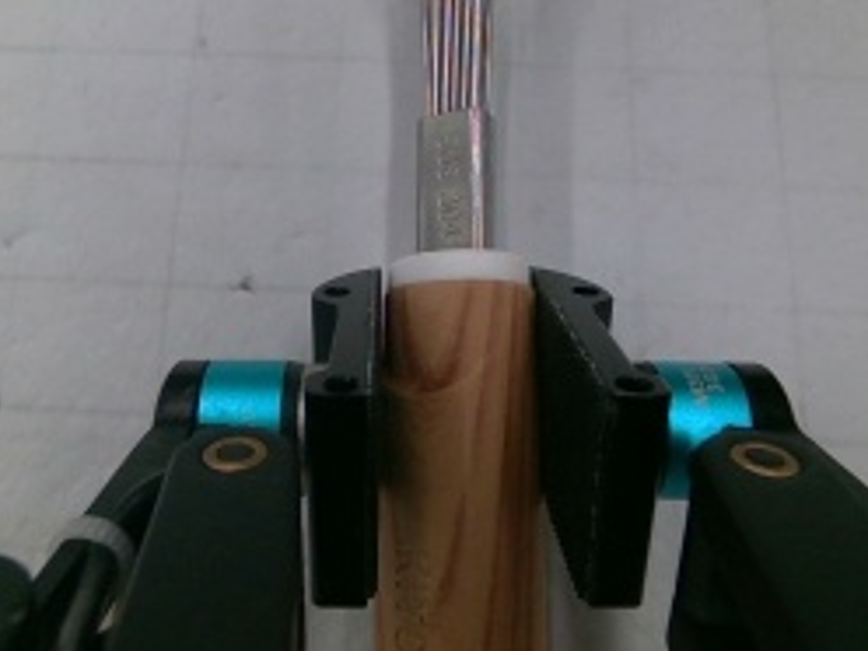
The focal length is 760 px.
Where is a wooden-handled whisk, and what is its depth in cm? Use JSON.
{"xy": [460, 582], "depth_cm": 7.6}
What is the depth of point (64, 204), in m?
0.12
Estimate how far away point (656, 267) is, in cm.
11.7
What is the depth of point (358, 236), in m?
0.12
